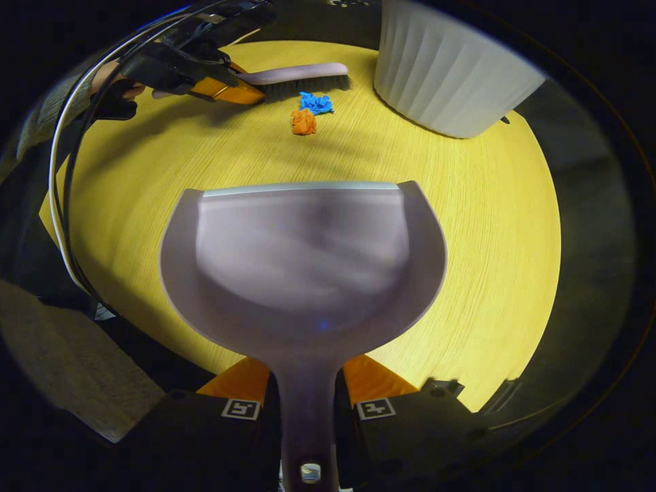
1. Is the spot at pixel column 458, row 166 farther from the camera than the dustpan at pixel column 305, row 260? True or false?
true
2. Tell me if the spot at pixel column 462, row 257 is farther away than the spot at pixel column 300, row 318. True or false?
true
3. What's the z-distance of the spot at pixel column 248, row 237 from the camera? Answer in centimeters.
roughly 17.2 cm
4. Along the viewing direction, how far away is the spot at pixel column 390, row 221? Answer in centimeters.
roughly 18.1 cm
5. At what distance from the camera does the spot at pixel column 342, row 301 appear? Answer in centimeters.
roughly 16.3 cm
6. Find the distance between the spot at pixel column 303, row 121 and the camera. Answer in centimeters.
roughly 20.5 cm
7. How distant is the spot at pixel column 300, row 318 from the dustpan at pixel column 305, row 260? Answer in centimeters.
roughly 5.2 cm
